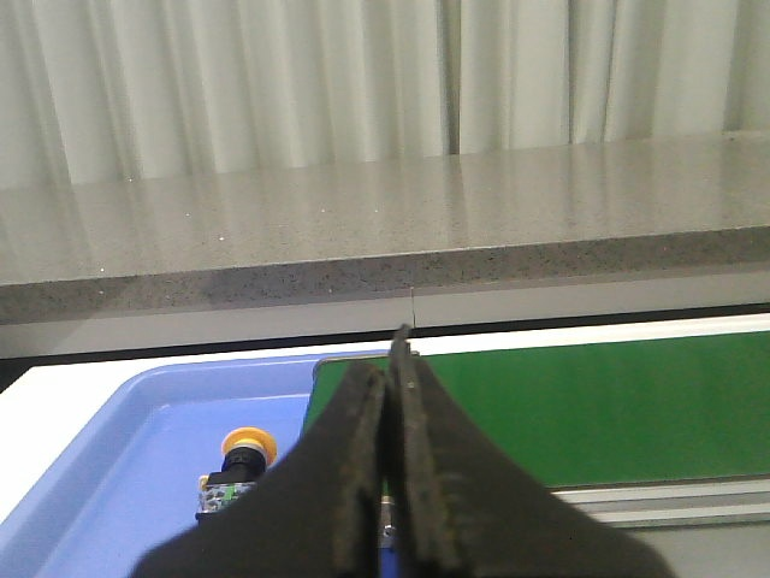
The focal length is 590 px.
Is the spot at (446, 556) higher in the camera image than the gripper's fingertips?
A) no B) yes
A)
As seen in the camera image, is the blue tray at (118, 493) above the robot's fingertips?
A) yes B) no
B)
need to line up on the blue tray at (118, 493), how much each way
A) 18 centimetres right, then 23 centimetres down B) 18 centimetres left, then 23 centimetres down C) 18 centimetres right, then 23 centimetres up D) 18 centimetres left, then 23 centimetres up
B)
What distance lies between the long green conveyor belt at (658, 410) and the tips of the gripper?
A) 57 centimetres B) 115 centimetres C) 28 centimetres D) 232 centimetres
C)
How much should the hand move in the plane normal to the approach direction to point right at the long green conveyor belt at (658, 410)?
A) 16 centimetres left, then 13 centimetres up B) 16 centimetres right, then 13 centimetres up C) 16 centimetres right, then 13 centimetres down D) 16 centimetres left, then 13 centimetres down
C)
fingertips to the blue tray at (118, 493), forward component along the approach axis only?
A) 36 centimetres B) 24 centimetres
B)
